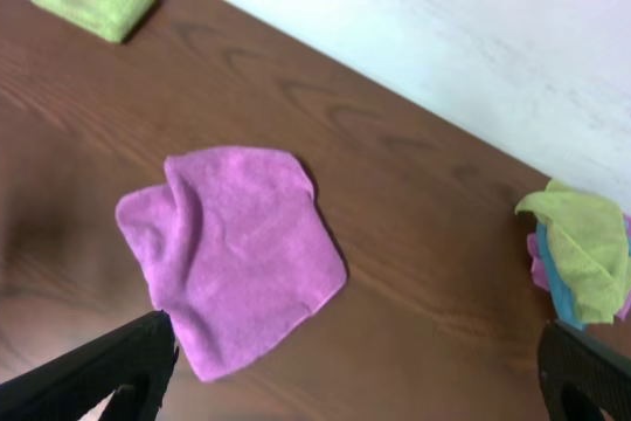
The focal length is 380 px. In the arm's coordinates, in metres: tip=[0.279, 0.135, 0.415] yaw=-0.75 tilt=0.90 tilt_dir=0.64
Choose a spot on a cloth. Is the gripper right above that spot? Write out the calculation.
Cloth: pixel (236, 253)
Spot straight below the gripper: (282, 382)
Error right in the picture ≈ -0.076 m
Error up in the picture ≈ 0.160 m
Picture right, in the arm's axes = (cos(yaw), sin(yaw)) = (cos(-0.75), sin(-0.75)) = (0.732, -0.682)
Picture up, in the arm's axes = (-sin(yaw), cos(yaw)) = (0.682, 0.732)
Move = error right × picture right + error up × picture up = -0.076 × (0.732, -0.682) + 0.160 × (0.682, 0.732) = (0.053, 0.169) m
Target = tip + move = (0.279, 0.135) + (0.053, 0.169) = (0.332, 0.304) m
Length of the move = √(0.053² + 0.169²) = 0.177 m
Lined up (within 0.02 m)? 0.177 ≥ 0.02, so no
